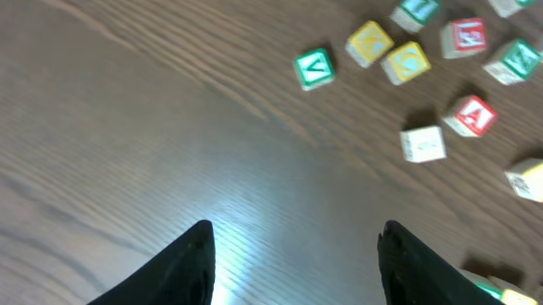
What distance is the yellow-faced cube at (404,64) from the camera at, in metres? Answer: 0.31m
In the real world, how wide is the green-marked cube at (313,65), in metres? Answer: 0.03m
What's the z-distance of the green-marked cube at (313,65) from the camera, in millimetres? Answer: 314mm
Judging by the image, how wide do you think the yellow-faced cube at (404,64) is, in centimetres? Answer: 4cm
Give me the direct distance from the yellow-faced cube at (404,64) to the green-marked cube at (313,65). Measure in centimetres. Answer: 9cm
